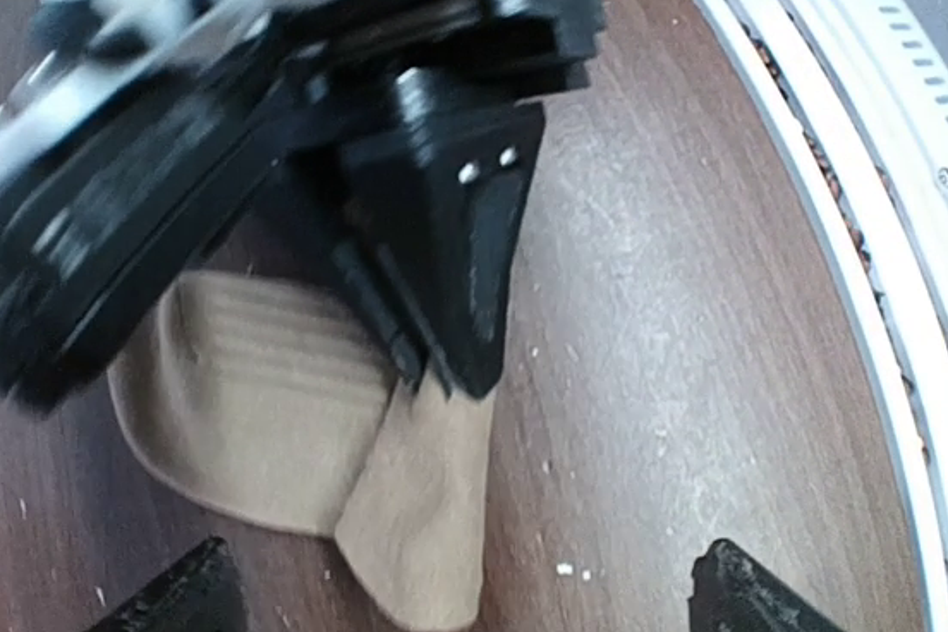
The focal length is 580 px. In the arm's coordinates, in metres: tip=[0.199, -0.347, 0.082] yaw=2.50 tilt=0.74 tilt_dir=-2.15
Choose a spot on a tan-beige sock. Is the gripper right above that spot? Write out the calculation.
Tan-beige sock: at (253, 392)
Going straight down, the gripper lands at: (477, 547)
Error right in the image ≈ -0.073 m
Error up in the image ≈ 0.041 m
Image right, in the arm's axes = (cos(yaw), sin(yaw)) = (cos(2.50), sin(2.50)) = (-0.801, 0.598)
Image up, in the arm's axes = (-sin(yaw), cos(yaw)) = (-0.598, -0.801)
Move = error right * image right + error up * image up = -0.073 * (-0.801, 0.598) + 0.041 * (-0.598, -0.801) = (0.034, -0.076) m
Target = tip + move = (0.199, -0.347) + (0.034, -0.076) = (0.233, -0.423) m
Length of the move = sqrt(0.034^2 + (-0.076)^2) = 0.083 m
Lined up (within 0.02 m)? 0.083 >= 0.02, so no
